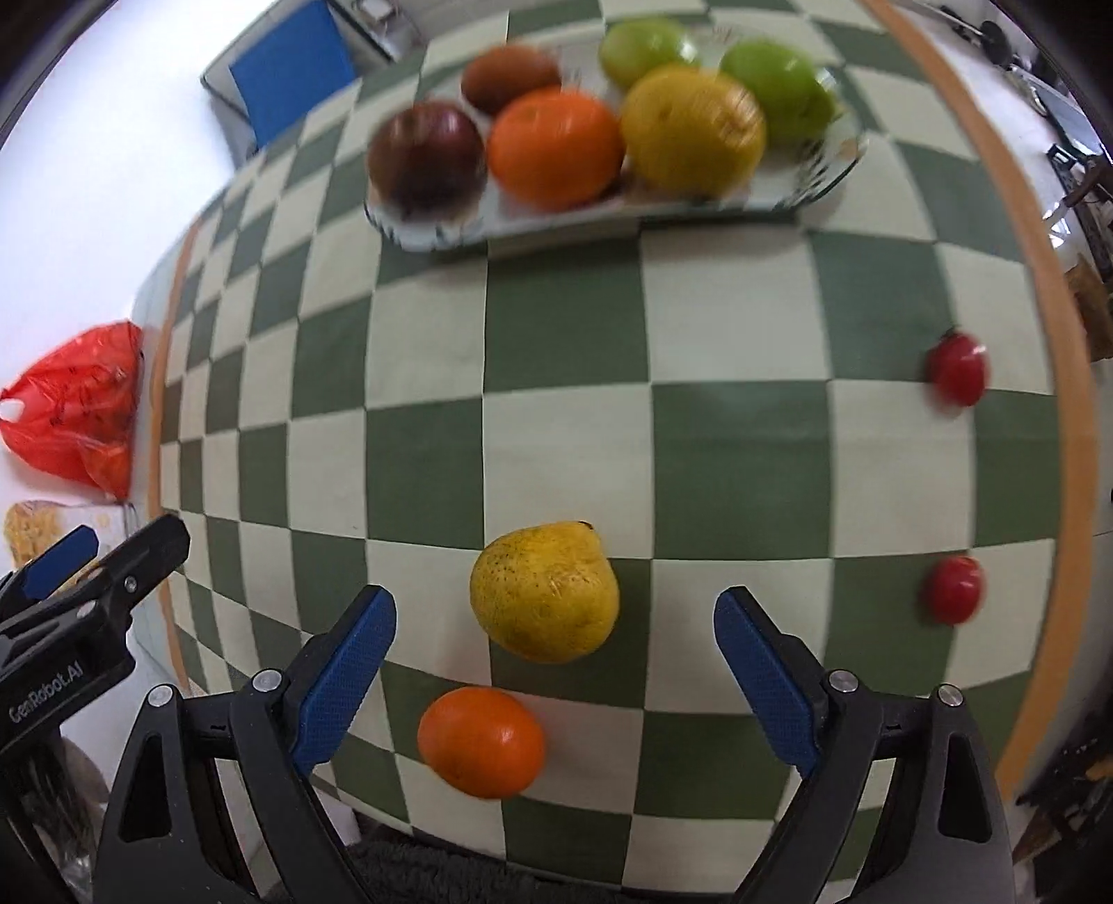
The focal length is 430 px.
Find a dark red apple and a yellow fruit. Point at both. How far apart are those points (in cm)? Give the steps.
Dark red apple: pixel (426, 161), depth: about 15.8 cm
Yellow fruit: pixel (542, 585), depth: about 13.8 cm
Offset across the image: about 19.3 cm
Depth offset = 15.8 - 13.8 = 2.0 cm
Total distance = sqrt(offset across the image^2 + depth offset^2) = sqrt(19.3^2 + 2.0^2) = 19.4 cm
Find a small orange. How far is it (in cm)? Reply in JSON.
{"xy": [477, 736], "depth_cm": 15.8}
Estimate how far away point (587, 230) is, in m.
0.185
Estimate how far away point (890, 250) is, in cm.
13.5
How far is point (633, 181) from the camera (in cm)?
15.7
